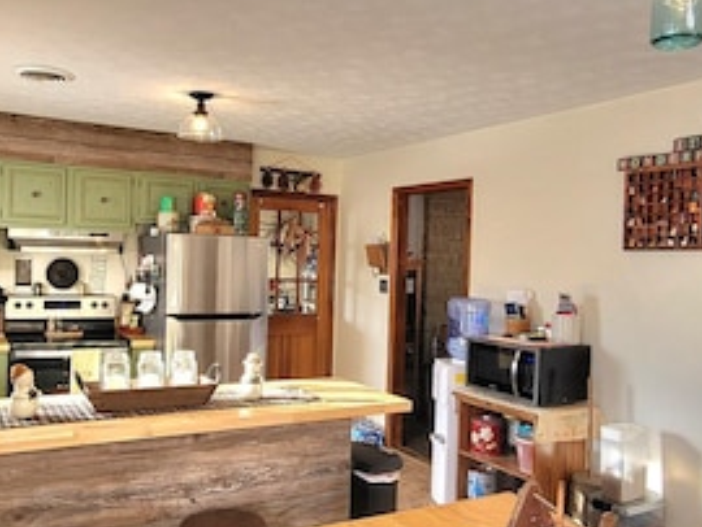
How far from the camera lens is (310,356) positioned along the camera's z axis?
5.98m

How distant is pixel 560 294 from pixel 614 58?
1.46 metres

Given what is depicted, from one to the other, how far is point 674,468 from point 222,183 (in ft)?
12.2

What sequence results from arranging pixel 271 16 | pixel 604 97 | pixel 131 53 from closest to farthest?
1. pixel 271 16
2. pixel 131 53
3. pixel 604 97

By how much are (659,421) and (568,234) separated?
44.9 inches

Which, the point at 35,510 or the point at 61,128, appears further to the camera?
the point at 61,128

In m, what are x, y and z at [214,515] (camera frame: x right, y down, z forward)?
(-0.47, 0.85, 2.22)

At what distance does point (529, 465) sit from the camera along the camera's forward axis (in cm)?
353

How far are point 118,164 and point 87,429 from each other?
332cm

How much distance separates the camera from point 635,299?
3.60m

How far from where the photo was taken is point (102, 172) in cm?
486

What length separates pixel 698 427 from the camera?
3304 mm

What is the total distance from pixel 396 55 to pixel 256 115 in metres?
1.49

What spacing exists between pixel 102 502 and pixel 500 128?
11.0ft

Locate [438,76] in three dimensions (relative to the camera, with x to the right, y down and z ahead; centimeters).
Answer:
(41, -91, 331)

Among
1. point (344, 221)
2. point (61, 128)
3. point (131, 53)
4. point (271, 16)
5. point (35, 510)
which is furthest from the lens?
point (344, 221)

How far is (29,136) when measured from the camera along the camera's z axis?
4.63m

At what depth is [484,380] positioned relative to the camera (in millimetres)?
3860

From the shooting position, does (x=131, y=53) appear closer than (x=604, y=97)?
Yes

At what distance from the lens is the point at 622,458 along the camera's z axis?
355 centimetres

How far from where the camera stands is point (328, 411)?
244 cm

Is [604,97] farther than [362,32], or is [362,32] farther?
[604,97]

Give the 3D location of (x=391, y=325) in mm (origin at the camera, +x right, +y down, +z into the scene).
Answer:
(309, 508, 5383)
